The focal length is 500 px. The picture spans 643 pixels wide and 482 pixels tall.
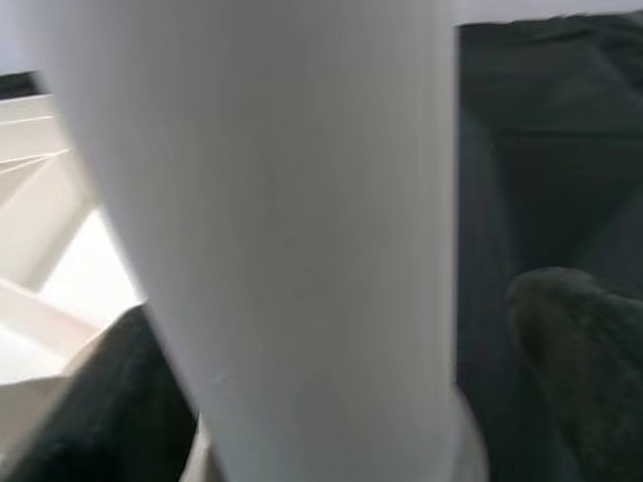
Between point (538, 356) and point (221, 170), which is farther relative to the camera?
point (538, 356)

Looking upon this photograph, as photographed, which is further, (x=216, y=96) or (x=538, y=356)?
(x=538, y=356)

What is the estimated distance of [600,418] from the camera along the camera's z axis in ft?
0.23

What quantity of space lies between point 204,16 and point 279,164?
0.053ft

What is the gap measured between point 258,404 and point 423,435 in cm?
2.9

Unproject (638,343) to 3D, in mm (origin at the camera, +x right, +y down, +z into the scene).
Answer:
(42, 14, 66)

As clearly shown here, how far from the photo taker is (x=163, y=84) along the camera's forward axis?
53 millimetres

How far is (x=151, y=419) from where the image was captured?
0.07 m

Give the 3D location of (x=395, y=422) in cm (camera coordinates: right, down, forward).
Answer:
(1.0, 2.5, 6.9)

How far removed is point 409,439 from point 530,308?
33 millimetres

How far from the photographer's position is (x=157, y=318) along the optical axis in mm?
67

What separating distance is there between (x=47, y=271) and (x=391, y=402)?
0.952ft

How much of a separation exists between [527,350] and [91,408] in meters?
0.07

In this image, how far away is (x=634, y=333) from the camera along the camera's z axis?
0.07 metres

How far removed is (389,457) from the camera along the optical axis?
0.07 metres

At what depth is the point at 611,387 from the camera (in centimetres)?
6.8

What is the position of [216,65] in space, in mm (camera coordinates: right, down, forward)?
(-11, -18, 51)

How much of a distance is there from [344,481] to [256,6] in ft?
0.20

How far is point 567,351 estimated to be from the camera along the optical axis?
7.6 cm

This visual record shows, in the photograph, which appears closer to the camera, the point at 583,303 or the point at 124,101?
the point at 124,101

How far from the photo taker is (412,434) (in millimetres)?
74
